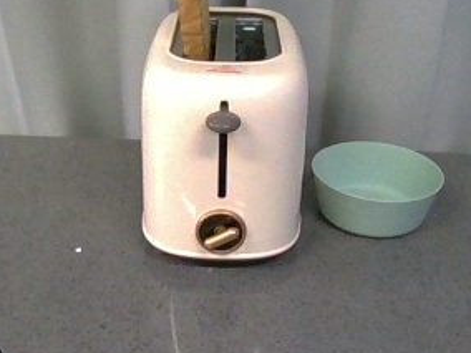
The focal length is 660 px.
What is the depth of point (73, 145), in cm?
77.3
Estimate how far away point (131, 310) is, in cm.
50.6
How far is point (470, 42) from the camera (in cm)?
69.6
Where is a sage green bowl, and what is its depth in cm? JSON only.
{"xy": [383, 206], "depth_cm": 56.5}
